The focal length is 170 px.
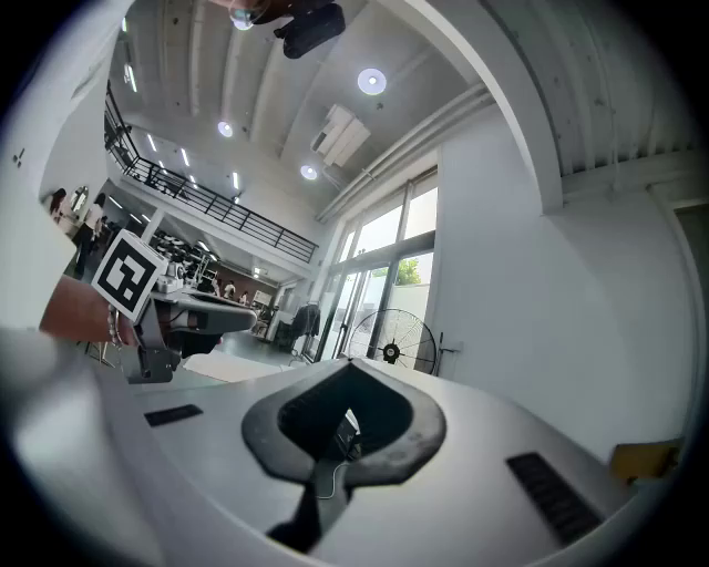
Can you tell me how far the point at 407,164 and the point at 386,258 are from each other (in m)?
2.332

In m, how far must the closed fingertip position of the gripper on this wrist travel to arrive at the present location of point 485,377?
1.487

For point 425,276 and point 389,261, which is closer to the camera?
point 425,276

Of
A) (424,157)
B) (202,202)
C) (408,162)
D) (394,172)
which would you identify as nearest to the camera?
(424,157)

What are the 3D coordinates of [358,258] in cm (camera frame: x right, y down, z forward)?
(18.6, -45.9, 399.6)

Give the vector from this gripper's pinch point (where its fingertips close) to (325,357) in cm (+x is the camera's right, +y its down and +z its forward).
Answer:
(-58.8, 181.0, 356.1)

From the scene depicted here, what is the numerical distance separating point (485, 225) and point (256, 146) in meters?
7.658

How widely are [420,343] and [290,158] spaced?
22.890 ft

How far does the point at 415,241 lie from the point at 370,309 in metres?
1.445

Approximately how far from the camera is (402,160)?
3.392 m

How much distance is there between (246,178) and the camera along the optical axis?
531.8 cm

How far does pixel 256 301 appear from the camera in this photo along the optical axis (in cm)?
623.3

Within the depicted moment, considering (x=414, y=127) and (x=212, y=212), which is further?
(x=212, y=212)

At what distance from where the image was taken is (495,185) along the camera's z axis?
1.380 m

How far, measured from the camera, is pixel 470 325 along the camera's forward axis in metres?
1.216

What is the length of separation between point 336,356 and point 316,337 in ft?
4.598

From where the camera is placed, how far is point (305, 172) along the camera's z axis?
5.068 metres

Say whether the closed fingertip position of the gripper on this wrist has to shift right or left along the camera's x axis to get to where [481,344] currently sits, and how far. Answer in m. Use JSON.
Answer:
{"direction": "right", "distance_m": 1.044}

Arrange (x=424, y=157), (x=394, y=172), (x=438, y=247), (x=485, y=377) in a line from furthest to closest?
(x=394, y=172) → (x=424, y=157) → (x=438, y=247) → (x=485, y=377)

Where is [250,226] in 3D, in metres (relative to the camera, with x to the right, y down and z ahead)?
(-3.670, -1.886, 5.497)

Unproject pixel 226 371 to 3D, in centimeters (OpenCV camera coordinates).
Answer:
(-187.7, 142.6, 199.1)

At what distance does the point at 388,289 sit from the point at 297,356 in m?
3.392

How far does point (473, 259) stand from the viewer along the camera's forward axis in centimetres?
140.3

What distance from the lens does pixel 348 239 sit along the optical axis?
5518 mm

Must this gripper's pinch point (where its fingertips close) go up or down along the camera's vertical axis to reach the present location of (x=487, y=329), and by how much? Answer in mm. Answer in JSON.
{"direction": "down", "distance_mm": 361}

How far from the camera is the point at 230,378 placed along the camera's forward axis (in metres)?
1.875

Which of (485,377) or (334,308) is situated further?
(334,308)
